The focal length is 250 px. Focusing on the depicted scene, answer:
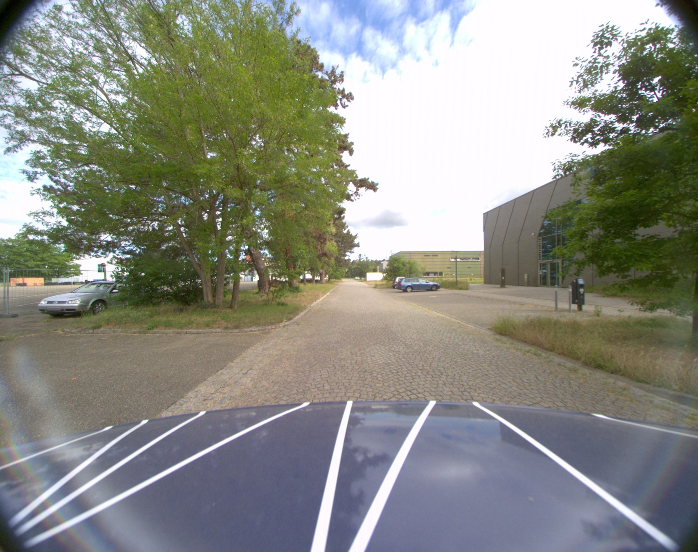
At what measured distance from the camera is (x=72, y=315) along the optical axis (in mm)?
9395

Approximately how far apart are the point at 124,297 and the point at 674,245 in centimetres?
1562

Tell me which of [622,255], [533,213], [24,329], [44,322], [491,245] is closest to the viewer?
[622,255]

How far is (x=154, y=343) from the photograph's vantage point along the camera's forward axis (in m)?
6.57

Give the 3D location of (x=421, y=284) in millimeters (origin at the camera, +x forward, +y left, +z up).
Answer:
(25168, -7251, -594)

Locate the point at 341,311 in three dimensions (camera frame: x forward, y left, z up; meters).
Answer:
(12.00, 0.46, -1.62)

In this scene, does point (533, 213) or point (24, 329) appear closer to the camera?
point (24, 329)

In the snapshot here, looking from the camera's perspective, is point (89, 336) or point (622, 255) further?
point (89, 336)

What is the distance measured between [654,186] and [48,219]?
15.1 metres

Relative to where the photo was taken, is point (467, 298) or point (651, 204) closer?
point (651, 204)

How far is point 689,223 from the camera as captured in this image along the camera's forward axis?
15.8 feet

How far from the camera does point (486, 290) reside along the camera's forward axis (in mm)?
23131

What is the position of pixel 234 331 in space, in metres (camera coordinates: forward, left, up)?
(7.32, 3.46, -1.57)

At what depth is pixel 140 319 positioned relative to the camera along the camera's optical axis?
7.73 meters

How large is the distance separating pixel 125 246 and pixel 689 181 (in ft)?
71.4

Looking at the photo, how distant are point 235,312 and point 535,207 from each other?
29.1m

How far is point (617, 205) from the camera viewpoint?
488 centimetres

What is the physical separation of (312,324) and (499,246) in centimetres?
3062

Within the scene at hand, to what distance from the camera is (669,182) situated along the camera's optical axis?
4.28 meters

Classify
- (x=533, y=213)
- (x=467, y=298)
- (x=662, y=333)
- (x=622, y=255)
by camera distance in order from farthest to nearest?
(x=533, y=213) > (x=467, y=298) > (x=662, y=333) > (x=622, y=255)

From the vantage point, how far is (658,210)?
4.88 meters

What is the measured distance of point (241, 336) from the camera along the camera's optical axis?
7.13 metres

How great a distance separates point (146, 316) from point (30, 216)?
4.38 metres
